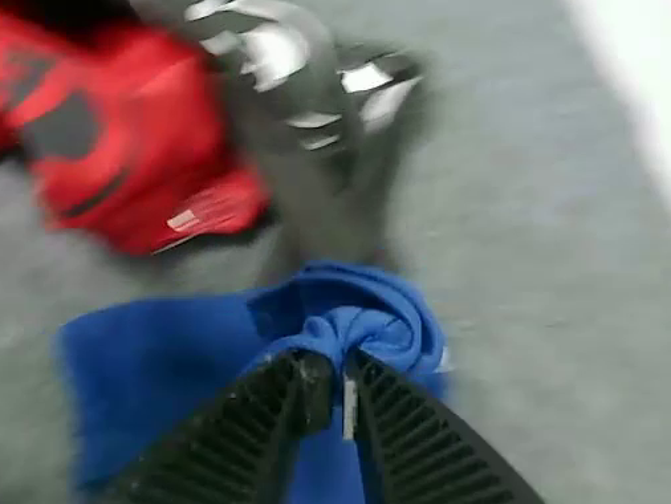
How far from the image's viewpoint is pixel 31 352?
0.912ft

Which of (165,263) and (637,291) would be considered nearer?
(165,263)

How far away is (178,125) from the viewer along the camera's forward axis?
10.98 inches

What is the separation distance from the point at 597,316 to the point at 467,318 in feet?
0.307

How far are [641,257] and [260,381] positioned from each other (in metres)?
0.358

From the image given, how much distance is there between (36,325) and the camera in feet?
0.924

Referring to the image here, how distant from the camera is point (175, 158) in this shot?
0.907ft

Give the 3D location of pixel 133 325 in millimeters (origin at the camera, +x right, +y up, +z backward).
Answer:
(-87, -32, -265)

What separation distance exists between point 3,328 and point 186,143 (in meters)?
0.115

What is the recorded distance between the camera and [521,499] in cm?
8.3

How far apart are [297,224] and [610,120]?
267mm

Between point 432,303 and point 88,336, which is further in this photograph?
point 432,303

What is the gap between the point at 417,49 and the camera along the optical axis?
0.393 m

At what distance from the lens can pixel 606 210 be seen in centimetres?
40.0

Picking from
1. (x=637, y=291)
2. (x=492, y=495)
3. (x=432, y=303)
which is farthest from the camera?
(x=637, y=291)

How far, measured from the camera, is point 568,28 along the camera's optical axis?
44.3cm

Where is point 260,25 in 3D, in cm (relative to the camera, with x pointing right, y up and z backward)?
(-4.1, 12.4, -33.3)
